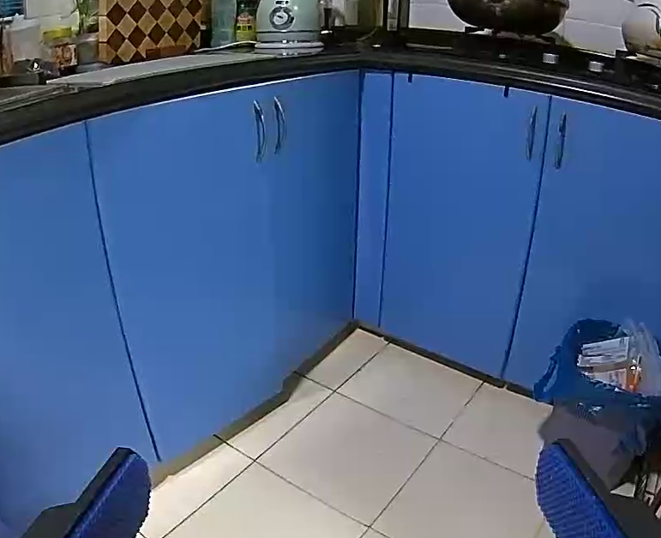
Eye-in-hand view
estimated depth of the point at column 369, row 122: 123.2 centimeters
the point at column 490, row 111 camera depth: 103.5 centimeters
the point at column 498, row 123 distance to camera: 103.6 centimeters
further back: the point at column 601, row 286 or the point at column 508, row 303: the point at column 508, row 303
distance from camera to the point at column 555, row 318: 111.4 centimeters
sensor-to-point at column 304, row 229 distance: 117.5 centimeters
